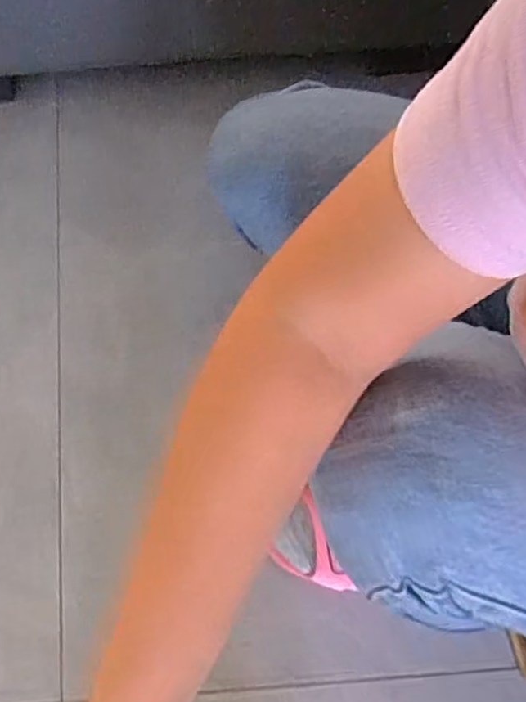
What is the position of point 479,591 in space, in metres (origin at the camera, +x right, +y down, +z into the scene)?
(0.090, 0.101, 0.333)

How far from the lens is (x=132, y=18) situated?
2.263 ft

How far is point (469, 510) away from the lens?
1.031 ft

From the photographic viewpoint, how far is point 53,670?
0.610m

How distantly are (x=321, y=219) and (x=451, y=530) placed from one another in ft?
0.495

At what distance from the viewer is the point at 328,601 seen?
650 millimetres

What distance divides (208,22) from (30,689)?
30.14 inches

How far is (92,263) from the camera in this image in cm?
77.2

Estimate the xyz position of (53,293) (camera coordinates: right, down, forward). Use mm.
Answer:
(-278, -80, 747)

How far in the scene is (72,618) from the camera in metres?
0.625

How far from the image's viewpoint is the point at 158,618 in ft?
0.970

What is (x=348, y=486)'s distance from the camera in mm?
335

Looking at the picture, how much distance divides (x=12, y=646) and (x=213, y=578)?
415mm

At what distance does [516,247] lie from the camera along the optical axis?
238 mm

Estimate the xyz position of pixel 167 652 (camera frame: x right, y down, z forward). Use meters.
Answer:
(-0.049, 0.128, 0.298)
